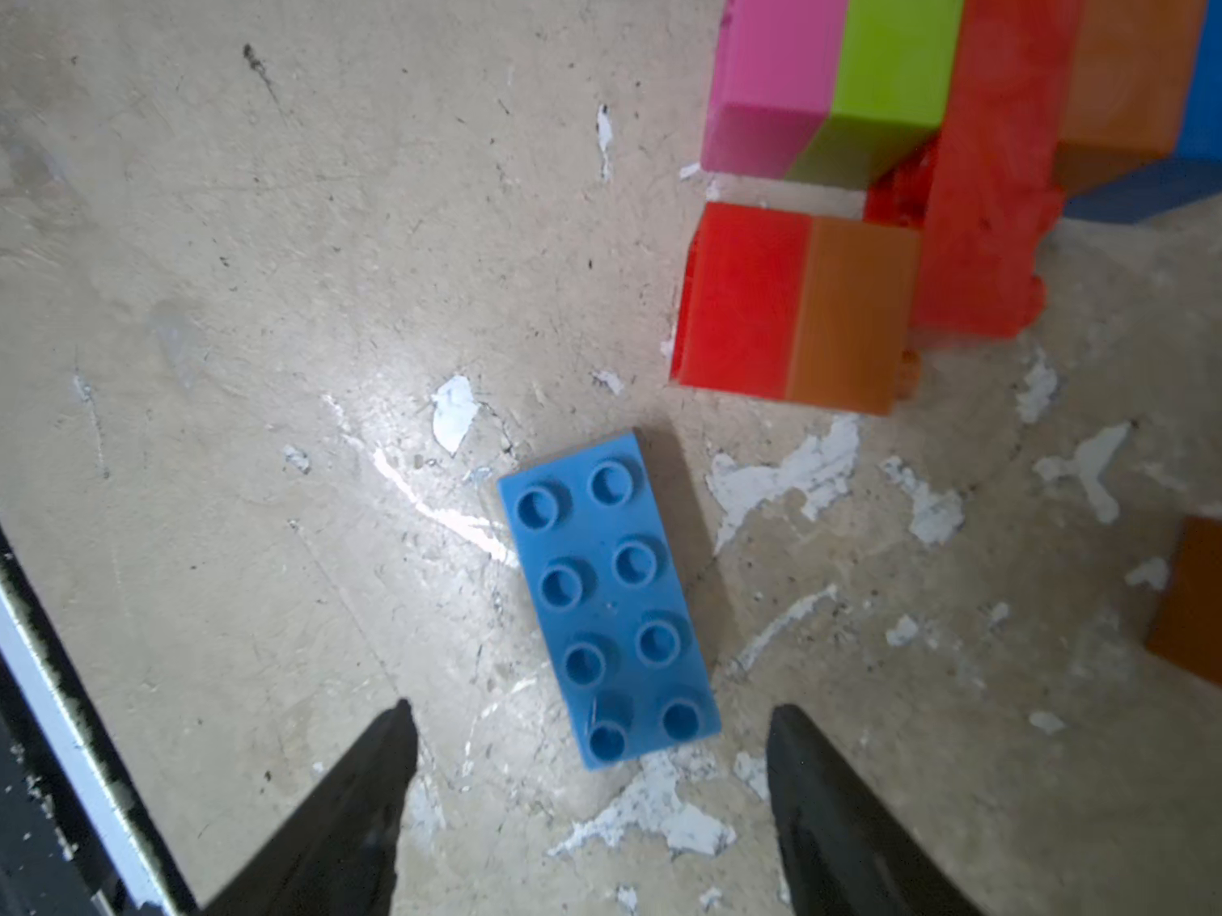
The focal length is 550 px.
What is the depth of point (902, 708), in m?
0.133
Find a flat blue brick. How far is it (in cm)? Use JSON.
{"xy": [607, 601], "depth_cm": 11.7}
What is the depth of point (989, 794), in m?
0.133
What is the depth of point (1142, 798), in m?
0.130
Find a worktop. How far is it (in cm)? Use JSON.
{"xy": [192, 325], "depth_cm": 14.0}
